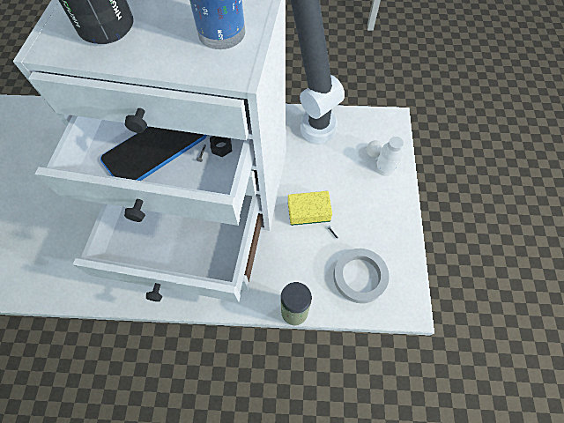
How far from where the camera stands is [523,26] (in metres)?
2.123

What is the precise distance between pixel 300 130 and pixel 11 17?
7.152ft

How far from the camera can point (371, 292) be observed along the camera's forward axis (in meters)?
0.771

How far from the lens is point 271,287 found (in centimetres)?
80.0

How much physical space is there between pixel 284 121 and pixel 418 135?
4.006 ft

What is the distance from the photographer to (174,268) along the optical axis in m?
0.719

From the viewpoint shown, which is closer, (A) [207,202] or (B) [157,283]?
(A) [207,202]

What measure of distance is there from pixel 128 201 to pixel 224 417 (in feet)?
3.472

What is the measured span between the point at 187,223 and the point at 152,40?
1.150 feet

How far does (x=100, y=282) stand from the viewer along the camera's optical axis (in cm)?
80.9

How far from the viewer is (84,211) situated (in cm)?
87.7

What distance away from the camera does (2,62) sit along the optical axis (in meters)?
2.050

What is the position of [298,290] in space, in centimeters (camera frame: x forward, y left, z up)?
(66.2, -2.8, -13.3)

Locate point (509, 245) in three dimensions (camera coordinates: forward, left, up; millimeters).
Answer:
(1594, -926, -138)

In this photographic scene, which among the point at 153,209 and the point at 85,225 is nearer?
the point at 153,209

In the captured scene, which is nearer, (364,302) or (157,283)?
(157,283)

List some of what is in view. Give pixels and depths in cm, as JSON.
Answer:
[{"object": "ball", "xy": [374, 148], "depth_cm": 89.9}, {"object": "sponge", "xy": [309, 208], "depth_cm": 83.2}, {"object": "bottle", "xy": [389, 156], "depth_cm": 84.2}, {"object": "nut", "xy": [220, 150], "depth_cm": 60.8}]

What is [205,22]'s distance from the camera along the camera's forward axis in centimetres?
46.3
